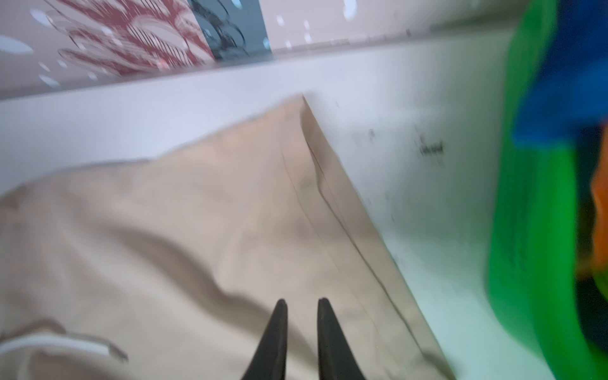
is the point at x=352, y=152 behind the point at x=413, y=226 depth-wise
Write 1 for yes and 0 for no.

1

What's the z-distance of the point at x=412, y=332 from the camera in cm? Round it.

17

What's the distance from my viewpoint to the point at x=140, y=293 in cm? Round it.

21

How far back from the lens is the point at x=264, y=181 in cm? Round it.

23

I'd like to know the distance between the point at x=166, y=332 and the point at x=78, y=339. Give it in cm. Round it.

9

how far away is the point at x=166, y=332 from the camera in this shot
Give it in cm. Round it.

20

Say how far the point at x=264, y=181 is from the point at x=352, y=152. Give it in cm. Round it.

10

